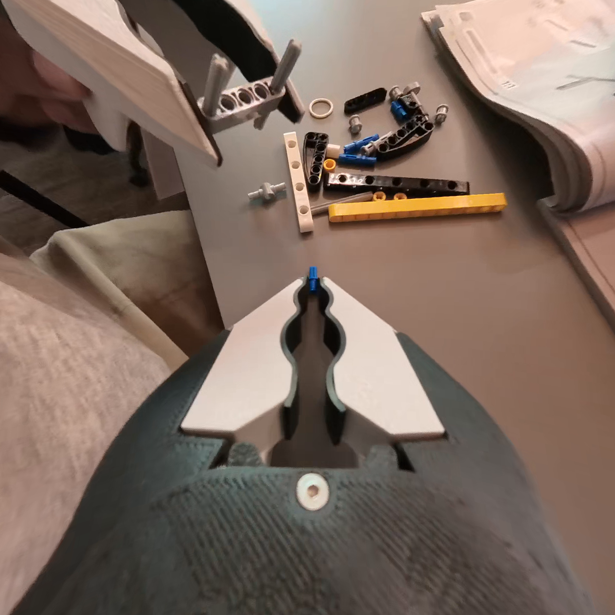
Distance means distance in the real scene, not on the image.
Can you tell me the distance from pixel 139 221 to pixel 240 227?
0.148 meters

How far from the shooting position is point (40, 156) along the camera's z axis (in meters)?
1.014

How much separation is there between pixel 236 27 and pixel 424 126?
0.120 metres

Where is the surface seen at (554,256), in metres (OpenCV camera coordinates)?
(0.140, -0.029, 0.150)

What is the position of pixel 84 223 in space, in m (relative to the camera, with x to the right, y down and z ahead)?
(-0.474, -0.180, 0.591)

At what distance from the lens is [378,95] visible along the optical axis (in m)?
0.180

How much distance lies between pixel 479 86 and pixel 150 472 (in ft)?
0.830

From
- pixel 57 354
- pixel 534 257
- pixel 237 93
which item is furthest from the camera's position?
pixel 534 257

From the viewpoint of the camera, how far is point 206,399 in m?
0.072

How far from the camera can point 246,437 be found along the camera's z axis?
6.6 cm

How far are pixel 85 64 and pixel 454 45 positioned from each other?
22.0 cm

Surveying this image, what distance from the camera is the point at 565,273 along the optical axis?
14.8 centimetres

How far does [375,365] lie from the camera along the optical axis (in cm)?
8.1

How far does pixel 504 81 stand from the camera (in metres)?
0.169

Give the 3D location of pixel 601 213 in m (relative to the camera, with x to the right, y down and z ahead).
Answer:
(0.168, -0.054, 0.150)

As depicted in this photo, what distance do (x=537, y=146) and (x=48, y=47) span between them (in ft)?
0.787

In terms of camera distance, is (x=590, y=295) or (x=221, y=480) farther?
(x=590, y=295)

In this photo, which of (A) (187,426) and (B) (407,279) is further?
(B) (407,279)

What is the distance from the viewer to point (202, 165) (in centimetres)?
18.1

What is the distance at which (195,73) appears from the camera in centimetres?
12.9

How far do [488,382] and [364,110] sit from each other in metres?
0.187

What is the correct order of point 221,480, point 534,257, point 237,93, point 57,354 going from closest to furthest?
point 221,480 → point 237,93 → point 57,354 → point 534,257

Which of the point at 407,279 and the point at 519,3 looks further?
the point at 519,3
